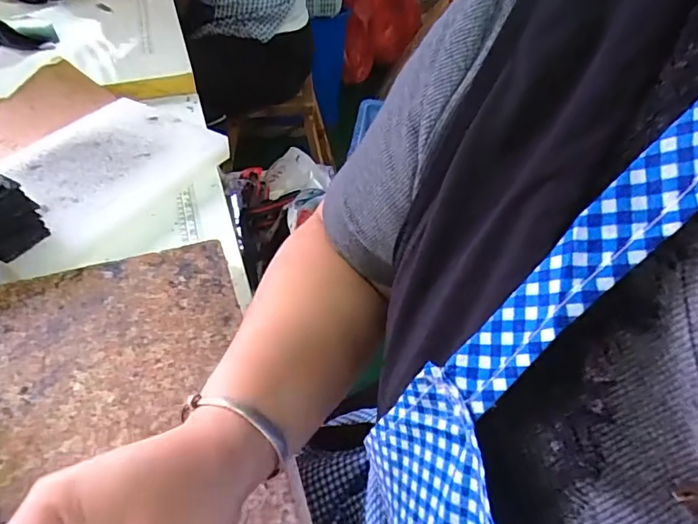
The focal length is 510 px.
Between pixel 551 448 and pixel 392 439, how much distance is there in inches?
2.60

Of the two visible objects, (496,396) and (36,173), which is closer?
(496,396)

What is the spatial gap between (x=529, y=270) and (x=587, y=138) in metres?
0.05

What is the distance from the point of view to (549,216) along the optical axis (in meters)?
0.17

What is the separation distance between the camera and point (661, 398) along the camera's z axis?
6.21 inches

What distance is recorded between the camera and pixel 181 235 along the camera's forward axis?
55.5cm

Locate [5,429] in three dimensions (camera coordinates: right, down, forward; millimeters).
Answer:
(-251, 123, 354)

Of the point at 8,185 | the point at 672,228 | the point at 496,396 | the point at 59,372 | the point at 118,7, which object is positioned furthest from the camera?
the point at 118,7

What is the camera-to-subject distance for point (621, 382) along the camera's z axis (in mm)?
163

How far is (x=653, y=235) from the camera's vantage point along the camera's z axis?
0.499 ft

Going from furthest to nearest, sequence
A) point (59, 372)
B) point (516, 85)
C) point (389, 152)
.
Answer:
point (59, 372), point (389, 152), point (516, 85)

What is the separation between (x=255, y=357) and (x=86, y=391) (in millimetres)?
201

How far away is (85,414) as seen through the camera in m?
0.37

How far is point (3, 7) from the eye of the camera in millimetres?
916

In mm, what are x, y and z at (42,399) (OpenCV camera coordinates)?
(-235, 105, 374)

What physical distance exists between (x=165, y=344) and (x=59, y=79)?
1.645 feet

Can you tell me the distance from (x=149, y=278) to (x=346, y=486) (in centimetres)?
25.7

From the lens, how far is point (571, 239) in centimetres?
16.4

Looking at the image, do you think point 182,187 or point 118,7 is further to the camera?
point 118,7

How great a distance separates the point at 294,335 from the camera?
0.28 metres

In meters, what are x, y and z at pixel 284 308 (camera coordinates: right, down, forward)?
(-0.037, 0.027, 0.289)

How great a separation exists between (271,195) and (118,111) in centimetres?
37.8

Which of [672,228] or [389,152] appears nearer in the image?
[672,228]
